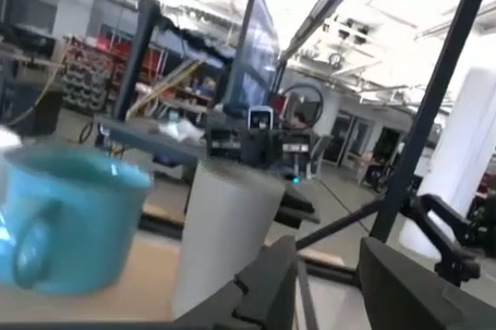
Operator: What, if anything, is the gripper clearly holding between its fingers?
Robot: Nothing is clearly held.
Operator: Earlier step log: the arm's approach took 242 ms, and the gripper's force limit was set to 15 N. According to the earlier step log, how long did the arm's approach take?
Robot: 242 ms
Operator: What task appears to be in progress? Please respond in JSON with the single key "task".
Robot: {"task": "manipulating cups on a tabletop"}
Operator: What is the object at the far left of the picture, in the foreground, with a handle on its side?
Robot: It is a teal mug.
Operator: Compute the real length of the teal mug at column 56, row 223. (Unit: cm) Return JSON.
Robot: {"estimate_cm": 13.9}
